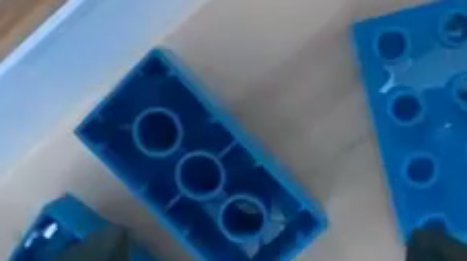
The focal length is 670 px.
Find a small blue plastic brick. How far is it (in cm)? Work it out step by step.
Location: (169, 142)
Edge pixels: (159, 217), (244, 133)
Size in the image = sqrt((244 - 159)^2 + (217 - 133)^2) = 120 px
Real size: about 3.2 cm
Distance from the camera = focal length * real size / size in the image = 670 * 3.2 / 120 = 17.9 cm
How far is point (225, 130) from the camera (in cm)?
17.4
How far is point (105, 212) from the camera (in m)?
0.205
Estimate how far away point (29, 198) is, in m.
0.207
